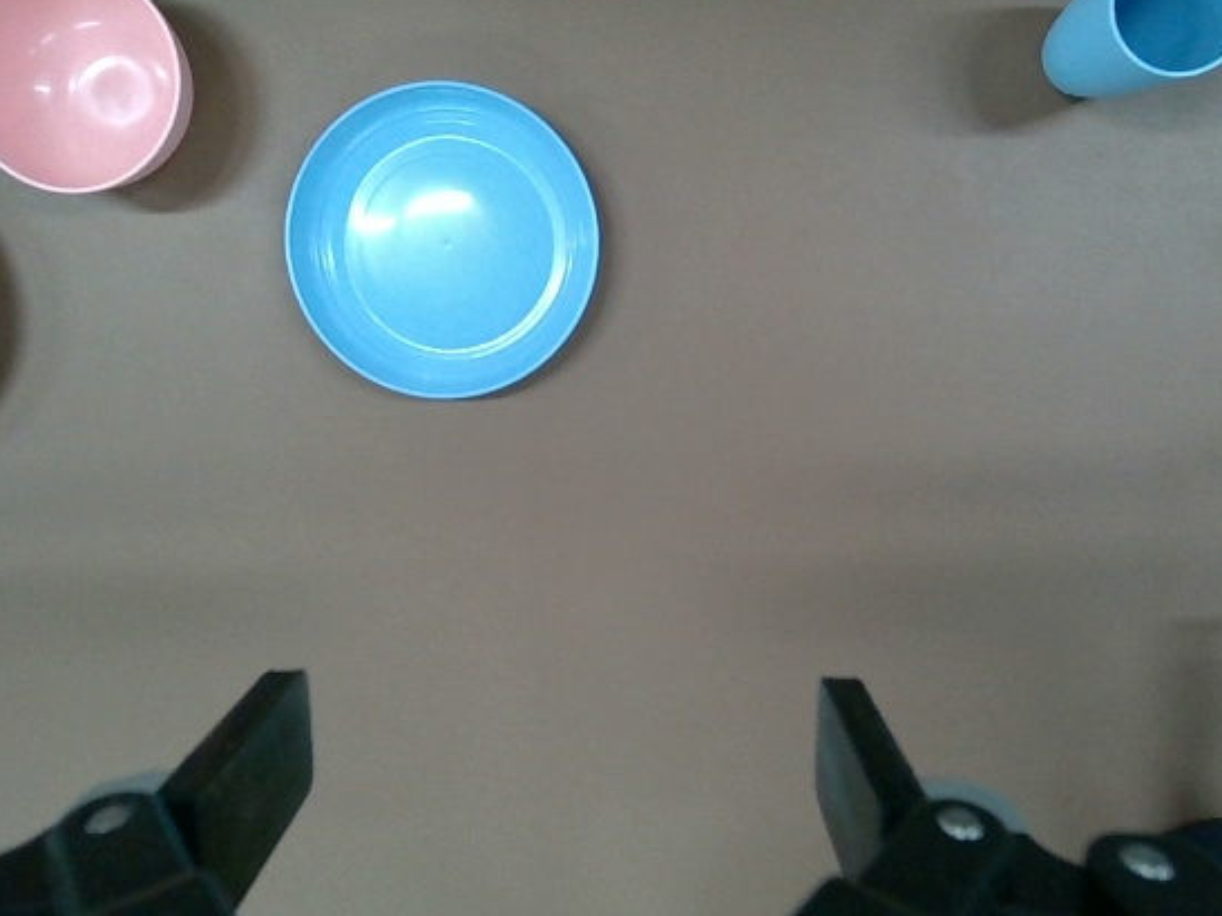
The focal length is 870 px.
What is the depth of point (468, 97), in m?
0.540
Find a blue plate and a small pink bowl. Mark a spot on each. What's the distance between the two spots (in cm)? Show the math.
Blue plate: at (441, 222), depth ≈ 55.9 cm
Small pink bowl: at (70, 65), depth ≈ 54.1 cm
Gap in the image plane ≈ 25.1 cm
Depth gap = 55.9 - 54.1 = 1.8 cm
Straight-line distance = √(gap in the image plane² + depth gap²) = √(25.1² + 1.8²) = 25.2 cm
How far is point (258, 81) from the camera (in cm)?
55.8
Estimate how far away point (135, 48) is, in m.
0.539
